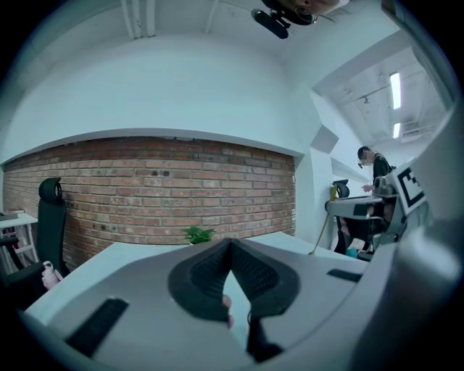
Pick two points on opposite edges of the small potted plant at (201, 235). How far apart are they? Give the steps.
Real size ~ 12.3 cm
Opposite edges: (185, 235), (212, 235)
Size in pixels = 212 - 185 = 27 px
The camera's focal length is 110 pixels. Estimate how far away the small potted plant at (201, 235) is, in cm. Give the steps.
Depth = focal length * real size / size in pixels = 110 * 12.3 / 27 = 50.1 cm
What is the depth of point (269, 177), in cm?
85.3
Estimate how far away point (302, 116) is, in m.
0.818
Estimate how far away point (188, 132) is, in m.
0.551
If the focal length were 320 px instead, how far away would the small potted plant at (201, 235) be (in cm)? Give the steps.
Depth = focal length * real size / size in pixels = 320 * 12.3 / 27 = 145.8 cm
